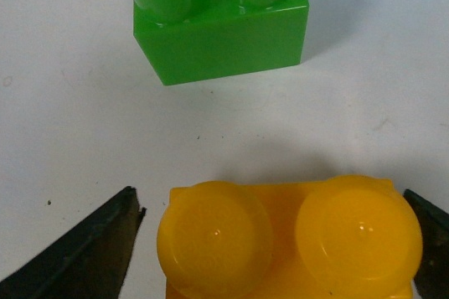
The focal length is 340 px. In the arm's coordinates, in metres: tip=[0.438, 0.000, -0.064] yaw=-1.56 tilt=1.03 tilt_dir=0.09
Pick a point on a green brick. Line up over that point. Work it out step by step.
Green brick: pixel (219, 12)
Where the gripper would land: (266, 198)
Gap right in the picture ≈ -0.013 m
Gap up in the picture ≈ 0.059 m
Picture right, in the arm's axes = (cos(yaw), sin(yaw)) = (cos(-1.56), sin(-1.56)) = (0.011, -1.000)
Picture up, in the arm's axes = (-sin(yaw), cos(yaw)) = (1.000, 0.011)
Move = gap right · picture right + gap up · picture up = -0.013 · (0.011, -1.000) + 0.059 · (1.000, 0.011) = (0.059, 0.014) m
Goal = tip + move = (0.438, 0.000) + (0.059, 0.014) = (0.497, 0.014) m
Distance to move = √(0.059² + 0.014²) = 0.061 m
Lined up before the move (within 0.02 m)? 0.061 ≥ 0.02, so no
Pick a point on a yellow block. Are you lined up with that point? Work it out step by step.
Yellow block: pixel (288, 242)
Where the gripper would land: (266, 198)
Gap right in the picture ≈ 0.005 m
Gap up in the picture ≈ -0.016 m
Picture right, in the arm's axes = (cos(yaw), sin(yaw)) = (cos(-1.56), sin(-1.56)) = (0.011, -1.000)
Picture up, in the arm's axes = (-sin(yaw), cos(yaw)) = (1.000, 0.011)
Move = gap right · picture right + gap up · picture up = 0.005 · (0.011, -1.000) + (-0.016) · (1.000, 0.011) = (-0.016, -0.005) m
Goal = tip + move = (0.438, 0.000) + (-0.016, -0.005) = (0.422, -0.005) m
Distance to move = √((-0.016)² + (-0.005)²) = 0.017 m
Lined up (within 0.02 m)? 0.017 < 0.02, so yes
